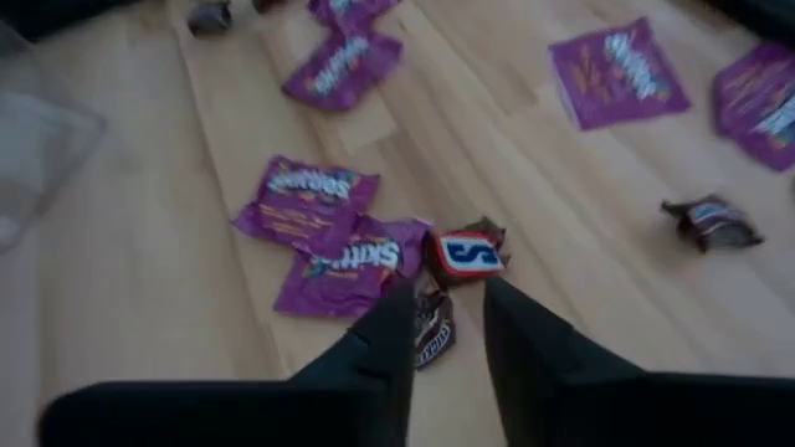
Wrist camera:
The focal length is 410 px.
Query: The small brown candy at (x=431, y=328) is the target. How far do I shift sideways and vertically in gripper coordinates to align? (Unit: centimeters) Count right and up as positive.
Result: [0.4, -6.2]
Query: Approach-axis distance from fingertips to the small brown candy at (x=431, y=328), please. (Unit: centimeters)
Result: 7.4
